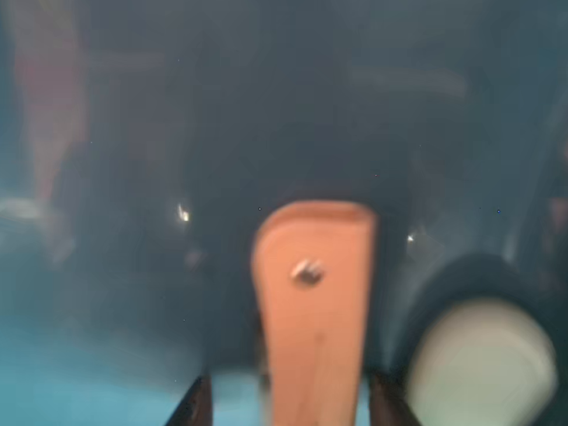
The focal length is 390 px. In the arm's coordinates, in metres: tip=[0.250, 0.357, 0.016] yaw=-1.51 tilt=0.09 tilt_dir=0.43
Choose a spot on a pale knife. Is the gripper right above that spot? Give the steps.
Pale knife: at (481, 356)
Where the gripper would land: (301, 397)
Error right in the picture: about 0.037 m
Error up in the picture: about 0.019 m
Picture right, in the arm's axes = (cos(yaw), sin(yaw)) = (cos(-1.51), sin(-1.51)) = (0.061, -0.998)
Picture up, in the arm's axes = (-sin(yaw), cos(yaw)) = (0.998, 0.061)
Move = error right * picture right + error up * picture up = 0.037 * (0.061, -0.998) + 0.019 * (0.998, 0.061) = (0.021, -0.036) m
Goal = tip + move = (0.250, 0.357) + (0.021, -0.036) = (0.271, 0.321) m
Length of the move = sqrt(0.021^2 + (-0.036)^2) = 0.042 m
Lined up (within 0.02 m)? 0.042 >= 0.02, so no
